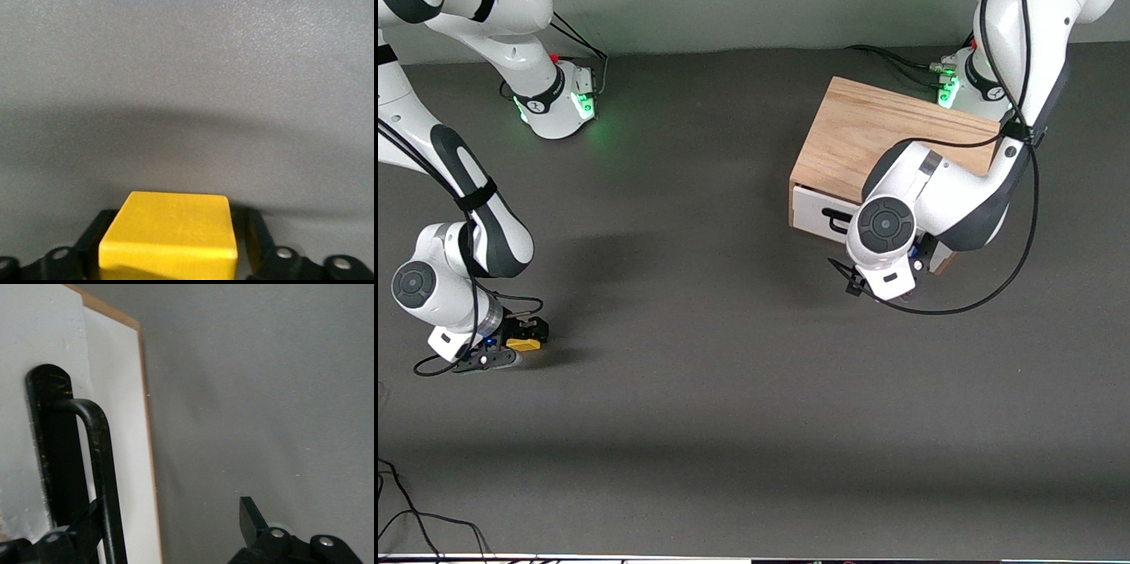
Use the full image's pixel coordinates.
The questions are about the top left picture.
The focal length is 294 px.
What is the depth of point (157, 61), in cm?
13.9
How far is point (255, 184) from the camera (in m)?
0.147
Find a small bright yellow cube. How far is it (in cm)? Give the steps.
Pixel: (168, 242)
Endpoints: (99, 247), (236, 247)
Span in pixels = 236 - 99 = 137 px
True span: about 4.9 cm
Distance = focal length * true span / span in pixels = 294 * 4.9 / 137 = 10.5 cm
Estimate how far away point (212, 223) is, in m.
0.119
